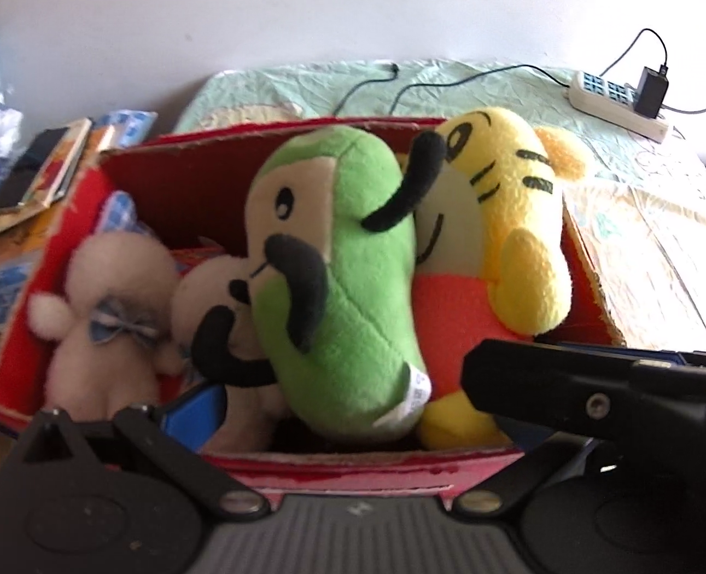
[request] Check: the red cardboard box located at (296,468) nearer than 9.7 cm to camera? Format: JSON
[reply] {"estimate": false}
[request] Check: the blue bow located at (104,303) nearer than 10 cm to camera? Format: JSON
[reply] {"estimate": false}
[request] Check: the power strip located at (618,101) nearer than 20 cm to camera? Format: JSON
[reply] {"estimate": false}
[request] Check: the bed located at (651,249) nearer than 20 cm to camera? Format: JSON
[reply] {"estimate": false}
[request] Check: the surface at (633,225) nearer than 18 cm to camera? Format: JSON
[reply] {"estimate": false}
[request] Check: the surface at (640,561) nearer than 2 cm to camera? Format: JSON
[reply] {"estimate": false}
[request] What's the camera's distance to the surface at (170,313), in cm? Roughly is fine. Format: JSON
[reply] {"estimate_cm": 20}
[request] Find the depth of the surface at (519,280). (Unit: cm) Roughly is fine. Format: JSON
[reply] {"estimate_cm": 15}
